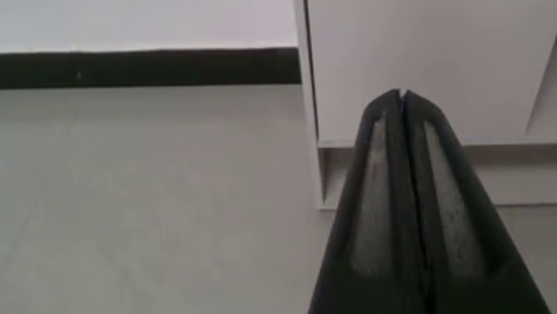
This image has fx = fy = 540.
Assess if the surface at (27, 60) is at a larger distance from the camera than the surface at (221, 235). Answer: yes
the depth at the surface at (29, 195), in cm? Roughly is fine. Answer: around 67 cm
Checking: how far is the surface at (85, 170) from my camera right now, in cm? Roughly is fine. Answer: around 68 cm
is the camera less than 26 cm away from the surface at (335, 137) Answer: no
Camera-to-surface at (58, 137) range, in cm? Roughly is fine. Answer: around 71 cm
From the viewpoint of this shot, is the surface at (272, 120) under 86 cm away? Answer: yes
